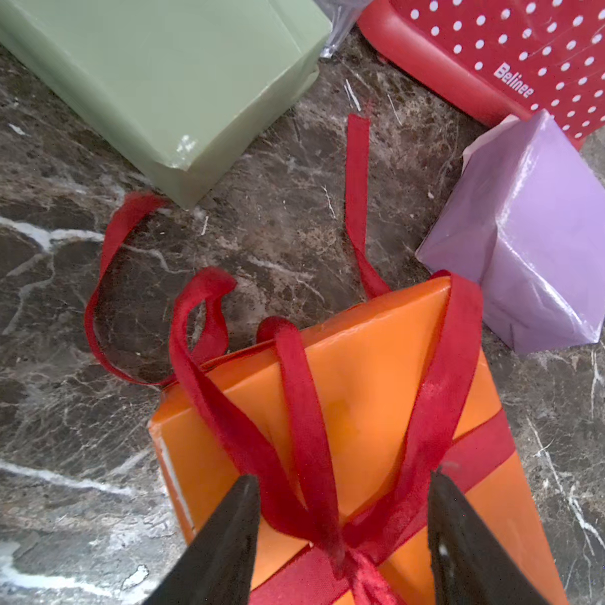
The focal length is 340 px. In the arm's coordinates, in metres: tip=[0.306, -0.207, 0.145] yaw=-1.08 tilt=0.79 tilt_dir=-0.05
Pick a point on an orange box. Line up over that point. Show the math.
Orange box: at (375, 368)
Going straight down, the gripper lands at: (315, 475)
Gap right in the picture ~ 0.026 m
Gap up in the picture ~ 0.032 m
Picture right, in the arm's axes = (cos(yaw), sin(yaw)) = (cos(-1.08), sin(-1.08)) = (0.471, -0.882)
Picture up, in the arm's axes = (-sin(yaw), cos(yaw)) = (0.882, 0.471)
Move = gap right * picture right + gap up * picture up = 0.026 * (0.471, -0.882) + 0.032 * (0.882, 0.471) = (0.040, -0.008) m
Target = tip + move = (0.306, -0.207) + (0.040, -0.008) = (0.346, -0.215) m
Length of the move = sqrt(0.040**2 + (-0.008)**2) = 0.041 m
Already lined up (within 0.02 m)? 0.041 >= 0.02, so no
